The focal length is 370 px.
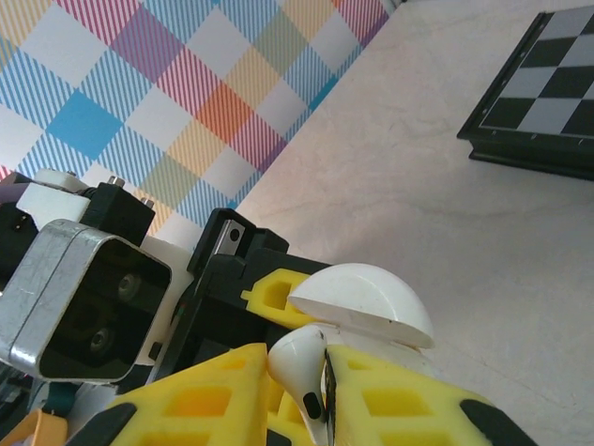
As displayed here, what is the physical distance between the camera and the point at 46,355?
9.3 centimetres

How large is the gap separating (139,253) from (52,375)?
0.131 ft

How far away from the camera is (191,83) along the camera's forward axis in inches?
26.56

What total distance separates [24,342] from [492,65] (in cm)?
57.5

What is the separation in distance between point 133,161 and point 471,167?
0.57 m

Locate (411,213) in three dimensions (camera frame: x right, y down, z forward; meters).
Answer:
(0.142, -0.012, 0.458)

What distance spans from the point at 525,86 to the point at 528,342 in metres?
0.26

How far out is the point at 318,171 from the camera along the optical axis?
62.9 centimetres

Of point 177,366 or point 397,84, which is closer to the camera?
point 177,366

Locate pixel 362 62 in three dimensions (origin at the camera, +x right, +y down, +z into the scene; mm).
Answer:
(127, -311, 716)

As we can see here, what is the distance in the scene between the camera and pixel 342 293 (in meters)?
0.11

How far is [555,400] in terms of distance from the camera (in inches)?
11.05

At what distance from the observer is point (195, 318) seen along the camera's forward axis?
147 mm

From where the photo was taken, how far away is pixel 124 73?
620mm

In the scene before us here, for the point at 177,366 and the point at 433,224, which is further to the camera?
the point at 433,224

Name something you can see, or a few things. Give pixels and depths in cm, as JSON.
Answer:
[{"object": "white stemmed earbud", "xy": [297, 366], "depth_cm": 8.3}]

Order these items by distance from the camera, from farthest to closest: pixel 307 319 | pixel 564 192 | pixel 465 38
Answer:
pixel 465 38
pixel 564 192
pixel 307 319

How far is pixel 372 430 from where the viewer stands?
56mm
